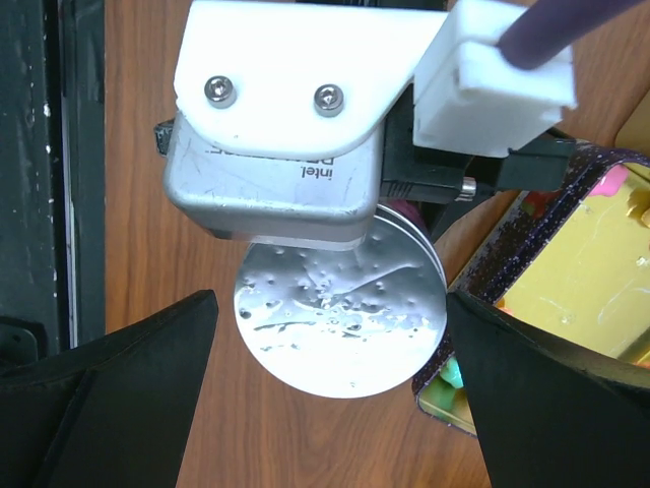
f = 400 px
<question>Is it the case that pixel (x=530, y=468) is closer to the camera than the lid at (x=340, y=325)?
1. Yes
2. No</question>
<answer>1</answer>
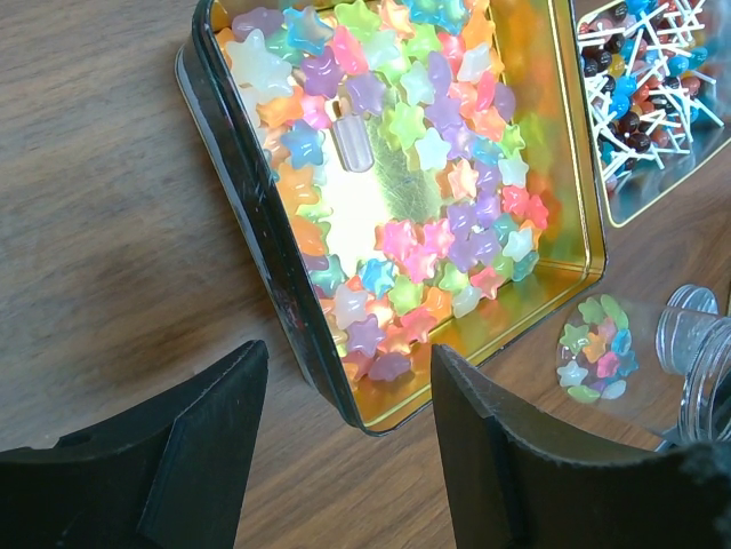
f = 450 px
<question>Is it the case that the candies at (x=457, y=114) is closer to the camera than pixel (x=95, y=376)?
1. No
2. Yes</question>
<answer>1</answer>
